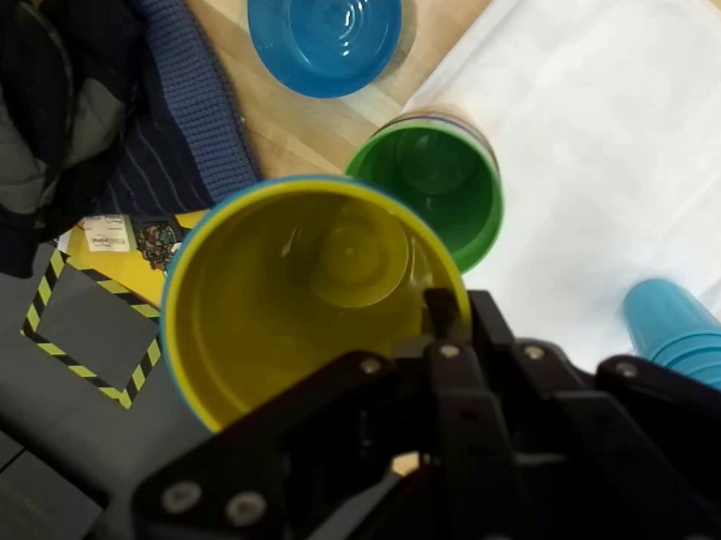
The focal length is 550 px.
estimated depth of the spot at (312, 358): 21.6 centimeters
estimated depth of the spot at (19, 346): 217.3 centimeters
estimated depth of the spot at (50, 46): 44.8 centimeters
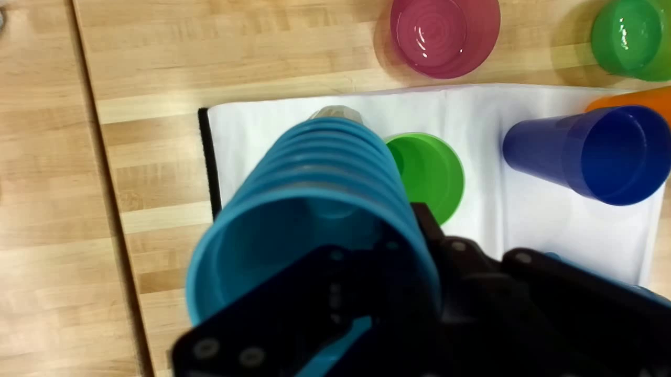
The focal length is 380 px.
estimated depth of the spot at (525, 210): 50.2 centimeters
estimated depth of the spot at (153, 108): 44.8 centimeters
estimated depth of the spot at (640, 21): 47.4 centimeters
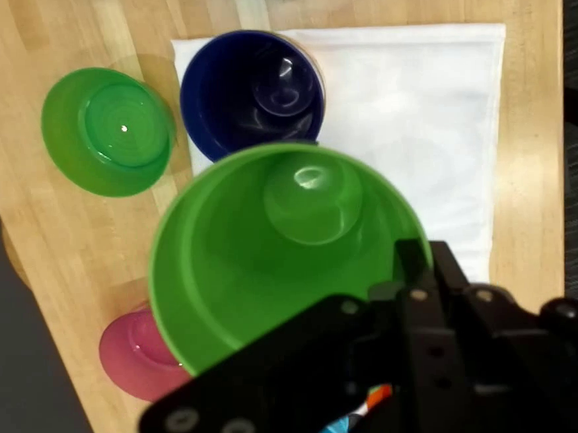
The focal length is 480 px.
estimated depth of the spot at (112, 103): 49.9 centimeters
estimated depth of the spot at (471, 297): 12.2 centimeters
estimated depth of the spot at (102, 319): 59.4 centimeters
